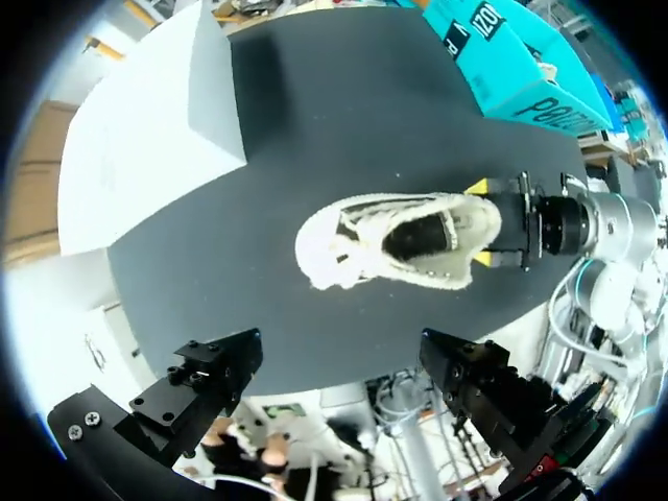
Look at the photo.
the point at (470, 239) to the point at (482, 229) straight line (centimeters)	3
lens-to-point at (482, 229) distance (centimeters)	25
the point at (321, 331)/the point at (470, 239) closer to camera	point at (470, 239)
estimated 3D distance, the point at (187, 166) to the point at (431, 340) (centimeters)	26
